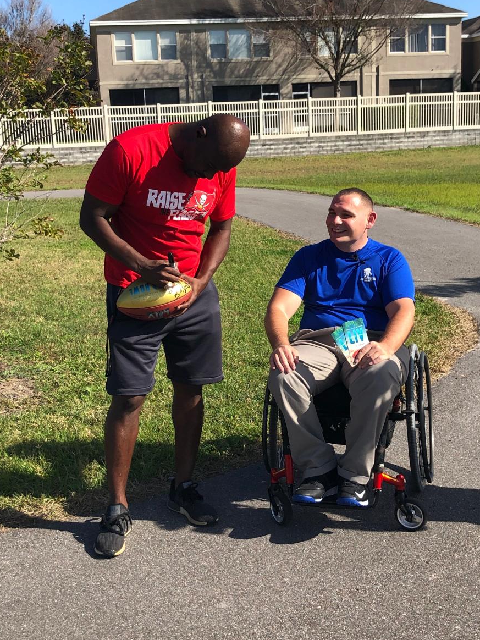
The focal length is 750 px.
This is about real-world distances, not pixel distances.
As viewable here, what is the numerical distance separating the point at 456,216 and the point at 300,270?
10.5 m

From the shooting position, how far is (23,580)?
125 inches

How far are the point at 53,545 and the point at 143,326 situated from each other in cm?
110

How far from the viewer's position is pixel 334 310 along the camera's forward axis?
3871 mm

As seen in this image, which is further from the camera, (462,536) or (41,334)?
(41,334)

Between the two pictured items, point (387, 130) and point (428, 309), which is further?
point (387, 130)

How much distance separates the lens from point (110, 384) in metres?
3.40

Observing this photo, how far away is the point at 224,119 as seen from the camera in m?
3.17

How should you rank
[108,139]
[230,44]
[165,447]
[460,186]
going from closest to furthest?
[165,447] → [460,186] → [108,139] → [230,44]

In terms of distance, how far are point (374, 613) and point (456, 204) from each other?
1370cm

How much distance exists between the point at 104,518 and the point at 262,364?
9.17 feet

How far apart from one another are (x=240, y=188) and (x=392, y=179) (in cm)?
450

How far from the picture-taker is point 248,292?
8577 mm

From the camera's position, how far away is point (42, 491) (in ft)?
13.0

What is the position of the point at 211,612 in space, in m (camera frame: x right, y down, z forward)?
(-0.11, 1.13, 2.89)

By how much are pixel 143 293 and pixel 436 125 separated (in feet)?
110

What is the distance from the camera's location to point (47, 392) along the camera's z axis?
5561 mm

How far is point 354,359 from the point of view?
11.5 ft

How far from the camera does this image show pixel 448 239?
11710 millimetres

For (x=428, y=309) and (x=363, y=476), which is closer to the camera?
(x=363, y=476)

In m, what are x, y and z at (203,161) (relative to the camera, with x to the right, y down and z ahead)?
(-0.16, -0.68, 3.21)

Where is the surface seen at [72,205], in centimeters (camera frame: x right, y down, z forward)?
(-386, -263, 1721)

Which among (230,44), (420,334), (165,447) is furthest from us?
(230,44)
